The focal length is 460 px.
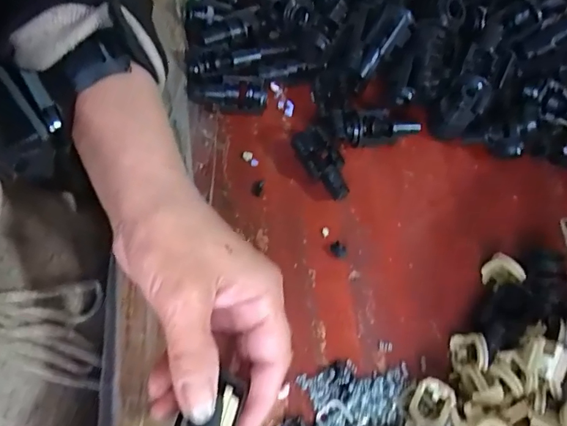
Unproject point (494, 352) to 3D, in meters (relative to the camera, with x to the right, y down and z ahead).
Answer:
(0.128, 0.085, 0.277)

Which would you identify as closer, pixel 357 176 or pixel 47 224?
pixel 47 224

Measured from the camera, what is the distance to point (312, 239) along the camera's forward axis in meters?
0.313

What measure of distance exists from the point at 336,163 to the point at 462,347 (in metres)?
0.144

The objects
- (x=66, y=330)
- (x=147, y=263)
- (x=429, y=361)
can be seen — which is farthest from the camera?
(x=429, y=361)

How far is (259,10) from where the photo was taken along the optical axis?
0.351m

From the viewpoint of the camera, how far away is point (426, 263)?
1.034 feet

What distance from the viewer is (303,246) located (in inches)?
12.25

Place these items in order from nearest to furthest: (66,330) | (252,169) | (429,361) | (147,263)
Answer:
(147,263)
(66,330)
(429,361)
(252,169)

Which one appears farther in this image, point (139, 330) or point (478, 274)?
point (478, 274)

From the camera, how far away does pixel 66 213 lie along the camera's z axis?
0.983 ft

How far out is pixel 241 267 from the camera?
0.208m

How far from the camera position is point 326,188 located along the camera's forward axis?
1.049ft

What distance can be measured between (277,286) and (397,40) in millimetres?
209

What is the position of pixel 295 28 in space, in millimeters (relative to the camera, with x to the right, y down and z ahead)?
(9, -137, 343)

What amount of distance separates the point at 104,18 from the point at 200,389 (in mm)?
174

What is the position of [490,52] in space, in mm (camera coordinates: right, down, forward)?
(145, -112, 319)

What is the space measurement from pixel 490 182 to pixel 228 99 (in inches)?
8.20

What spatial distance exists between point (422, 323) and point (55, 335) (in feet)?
0.713

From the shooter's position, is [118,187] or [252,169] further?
[252,169]

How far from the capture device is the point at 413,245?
321 millimetres

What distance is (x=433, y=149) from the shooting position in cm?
35.0
